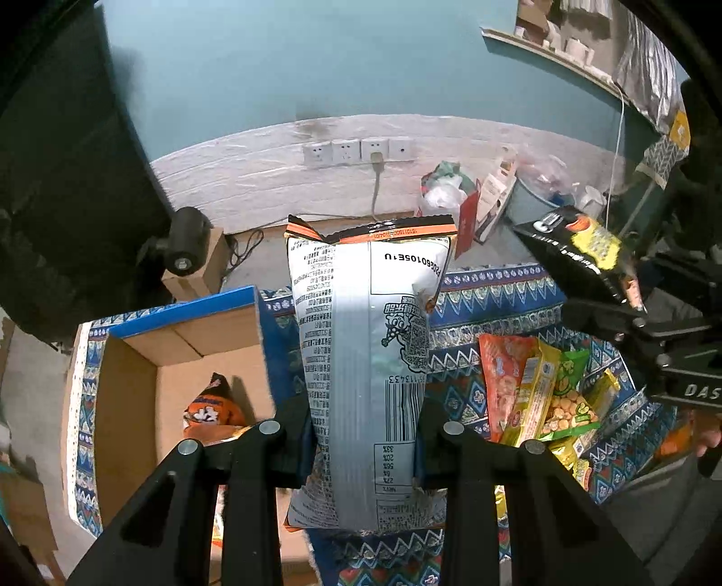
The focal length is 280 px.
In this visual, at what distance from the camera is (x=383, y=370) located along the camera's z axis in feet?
0.269

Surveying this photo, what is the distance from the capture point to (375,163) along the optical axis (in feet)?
2.555

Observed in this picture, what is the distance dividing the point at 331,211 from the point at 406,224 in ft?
2.828

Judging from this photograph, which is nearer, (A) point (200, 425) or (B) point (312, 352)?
(B) point (312, 352)

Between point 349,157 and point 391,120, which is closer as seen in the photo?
point 391,120

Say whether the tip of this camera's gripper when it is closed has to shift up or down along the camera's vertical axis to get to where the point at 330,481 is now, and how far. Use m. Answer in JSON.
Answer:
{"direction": "down", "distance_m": 0.024}

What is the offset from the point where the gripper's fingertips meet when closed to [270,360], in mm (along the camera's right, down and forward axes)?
(-78, 16, 102)

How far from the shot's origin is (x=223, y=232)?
907mm

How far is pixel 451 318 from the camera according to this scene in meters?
0.354

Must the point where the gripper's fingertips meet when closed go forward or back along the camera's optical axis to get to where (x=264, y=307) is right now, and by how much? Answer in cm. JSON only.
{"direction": "forward", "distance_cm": 13.8}

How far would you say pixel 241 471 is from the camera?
0.056 m

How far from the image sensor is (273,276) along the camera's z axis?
0.860 meters

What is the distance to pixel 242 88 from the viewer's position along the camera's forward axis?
506mm

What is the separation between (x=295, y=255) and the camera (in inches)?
4.32

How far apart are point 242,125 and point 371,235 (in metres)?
0.752

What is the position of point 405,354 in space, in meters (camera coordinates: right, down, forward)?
(0.015, 0.016, 0.085)

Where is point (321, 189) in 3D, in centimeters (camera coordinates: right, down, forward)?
(-12.3, -37.0, 83.6)

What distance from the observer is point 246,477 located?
5.4 cm

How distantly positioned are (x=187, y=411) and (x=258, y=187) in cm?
76.3

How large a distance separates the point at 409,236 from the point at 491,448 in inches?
3.29

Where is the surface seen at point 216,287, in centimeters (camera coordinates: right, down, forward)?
(-46.2, -5.2, 81.2)

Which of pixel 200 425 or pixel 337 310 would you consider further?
pixel 200 425

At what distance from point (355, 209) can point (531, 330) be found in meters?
0.734

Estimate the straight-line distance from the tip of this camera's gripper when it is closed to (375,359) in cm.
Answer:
5.1

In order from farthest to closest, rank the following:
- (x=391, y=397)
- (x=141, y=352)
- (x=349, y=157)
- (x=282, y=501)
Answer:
(x=349, y=157) → (x=141, y=352) → (x=282, y=501) → (x=391, y=397)

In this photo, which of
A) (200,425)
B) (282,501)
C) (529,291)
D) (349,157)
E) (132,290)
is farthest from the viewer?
(349,157)

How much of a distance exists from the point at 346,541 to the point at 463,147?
0.980 m
